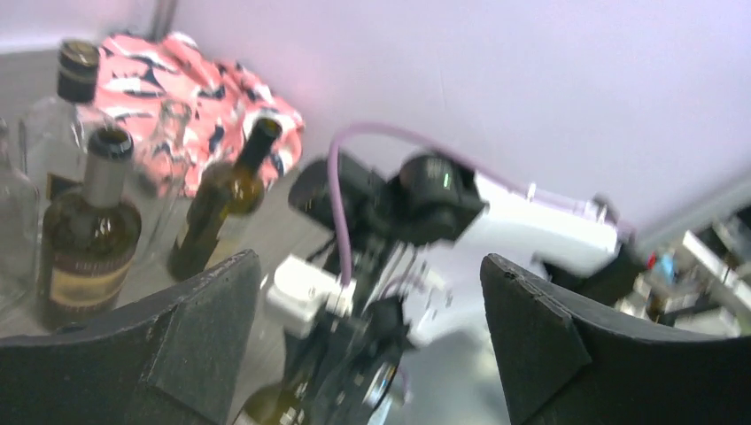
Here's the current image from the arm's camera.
<question>Suppose someone nudged the labelled bottle at column 19, row 195 farther from the gripper. In the camera's view, would it shift right or left?</question>
<answer>Left</answer>
<question>Drag the wine bottle at column 92, row 220 horizontally toward the nearest side edge of the frame. Which of its sides is at the front, right or left?</question>
<answer>Left</answer>
